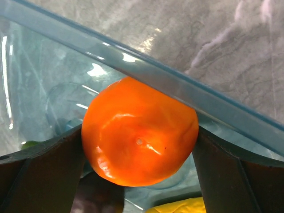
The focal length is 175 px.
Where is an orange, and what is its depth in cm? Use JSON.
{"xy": [140, 132], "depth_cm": 10.4}
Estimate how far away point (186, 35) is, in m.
0.129
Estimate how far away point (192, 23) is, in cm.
12.5
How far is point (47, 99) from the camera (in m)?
0.204
